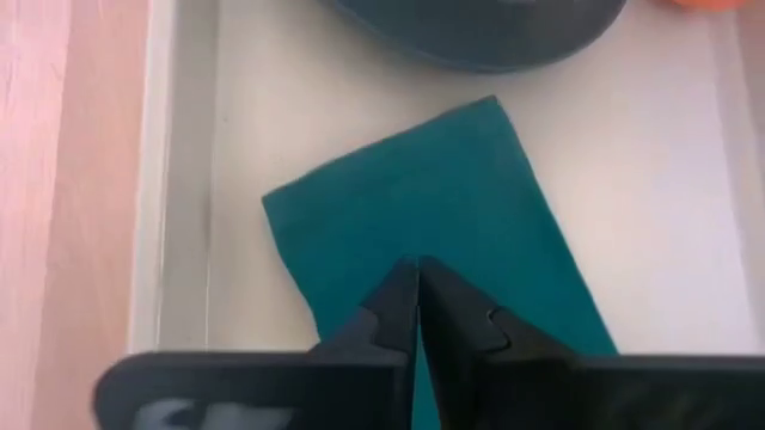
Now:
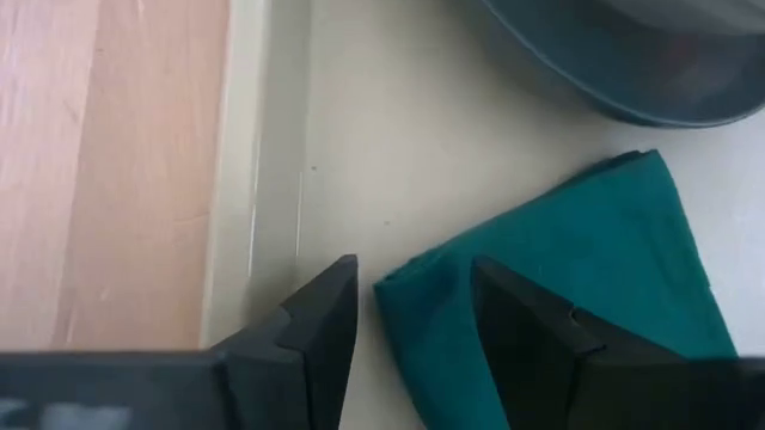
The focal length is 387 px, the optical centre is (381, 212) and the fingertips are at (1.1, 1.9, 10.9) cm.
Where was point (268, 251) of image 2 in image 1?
[185, 182]
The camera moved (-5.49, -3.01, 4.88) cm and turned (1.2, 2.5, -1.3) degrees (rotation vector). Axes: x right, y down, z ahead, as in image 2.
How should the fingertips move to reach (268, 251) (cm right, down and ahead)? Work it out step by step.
Match in image 1: (185, 182)
Lens distortion: small
Without the rotation = (185, 182) rotated by (-1.2, -2.5, 1.3) degrees = (164, 185)
Shift in x = 164 − 268 = -104 px
Pixels from centre = 164 − 381 = -217 px
Depth = (focal length × move right − pixels from centre × move ahead) ÷ shift = (387 × (-5.49) − (-217) × 4.88) ÷ (-104) = (-2124.63 − (-1058.96)) ÷ (-104) = -1065.67 ÷ (-104) = 10.2 cm
Right of the camera = (x − centre x) × depth ÷ focal length = (268 − 381) × 10.2 ÷ 387 = -3.0 cm
Down from the camera = (y − centre y) × depth ÷ focal length = (251 − 212) × 10.2 ÷ 387 = 1.0 cm
From the fingertips = (right, down, depth) − fingertips = (-3.0, 1.0, 10.2) − (1.1, 1.9, 10.9) = (-4.1, -0.9, -0.7) cm
Between the fingers? maybe
